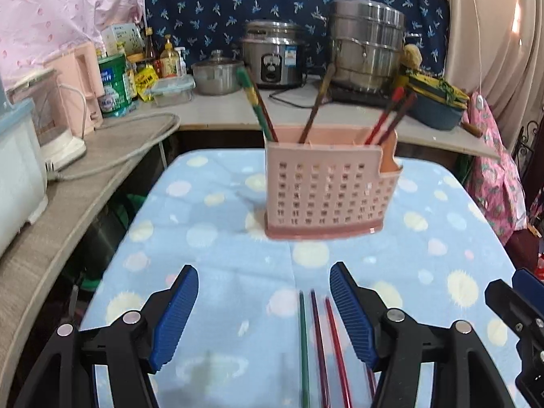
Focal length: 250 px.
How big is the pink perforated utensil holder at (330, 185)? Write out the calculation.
Real size ≈ 15.9 cm
Opposite edges: (333, 125), (333, 238)
Size in the image = 238 - 125 = 113 px
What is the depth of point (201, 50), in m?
1.028
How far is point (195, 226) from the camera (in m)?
0.375
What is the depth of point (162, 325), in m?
0.072
